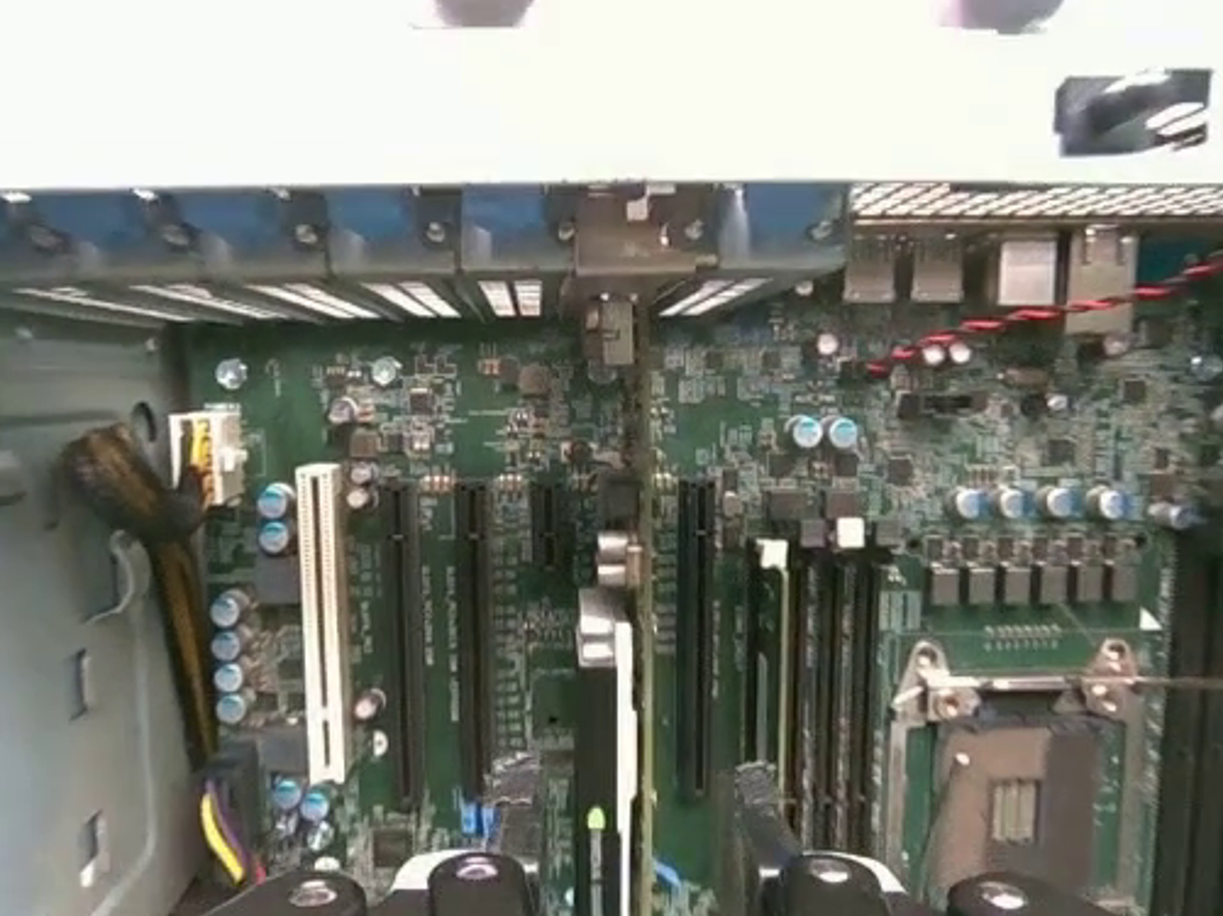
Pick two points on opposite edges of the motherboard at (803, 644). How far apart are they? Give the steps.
True size ≈ 27.6 cm
Endpoints: (221, 718), (1178, 597)
Apparent size = √((1178 - 221)² + (718 - 597)²) = 965 px
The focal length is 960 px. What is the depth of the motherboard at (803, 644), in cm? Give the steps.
Distance from the camera = focal length × true size / apparent size = 960 × 27.6 / 965 = 27.5 cm
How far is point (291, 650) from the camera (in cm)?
27.1
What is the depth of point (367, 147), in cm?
11.1
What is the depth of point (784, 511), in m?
0.27
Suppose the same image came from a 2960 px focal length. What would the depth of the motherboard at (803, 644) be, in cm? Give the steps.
Distance from the camera = focal length × true size / apparent size = 2960 × 27.6 / 965 = 84.7 cm
